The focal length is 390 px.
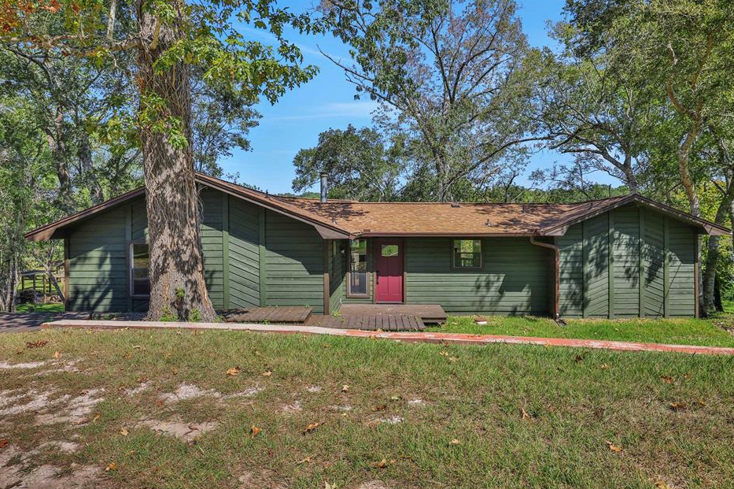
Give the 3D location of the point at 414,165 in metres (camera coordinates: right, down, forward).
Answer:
(3.65, -6.08, 30.00)

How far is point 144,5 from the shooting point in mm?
6184

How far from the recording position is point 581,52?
52.8ft

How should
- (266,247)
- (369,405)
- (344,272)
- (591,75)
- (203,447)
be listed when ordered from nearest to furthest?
(203,447) → (369,405) → (266,247) → (344,272) → (591,75)

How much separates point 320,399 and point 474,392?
1535 mm

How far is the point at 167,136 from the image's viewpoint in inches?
286

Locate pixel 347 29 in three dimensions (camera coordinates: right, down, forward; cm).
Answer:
(-67, -743, 1339)

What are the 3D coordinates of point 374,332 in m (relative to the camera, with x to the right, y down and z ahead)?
(0.11, 1.31, 5.88)

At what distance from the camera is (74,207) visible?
17544mm

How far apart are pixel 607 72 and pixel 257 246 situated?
15032 mm

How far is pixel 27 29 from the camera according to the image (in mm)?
6680

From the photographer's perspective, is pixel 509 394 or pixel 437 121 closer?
pixel 509 394

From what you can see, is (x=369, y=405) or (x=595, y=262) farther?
(x=595, y=262)

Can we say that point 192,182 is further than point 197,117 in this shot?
No

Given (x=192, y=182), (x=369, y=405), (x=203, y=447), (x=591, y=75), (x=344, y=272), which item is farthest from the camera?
(x=591, y=75)

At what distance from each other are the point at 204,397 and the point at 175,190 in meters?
4.97

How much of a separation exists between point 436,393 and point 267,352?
7.49 feet

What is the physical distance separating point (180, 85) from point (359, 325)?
6230mm

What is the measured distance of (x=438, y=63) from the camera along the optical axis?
23403mm

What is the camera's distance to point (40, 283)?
2696 centimetres

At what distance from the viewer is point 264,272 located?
35.4 feet

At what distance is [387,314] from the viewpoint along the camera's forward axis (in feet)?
34.2

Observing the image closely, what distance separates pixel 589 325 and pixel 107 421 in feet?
37.7
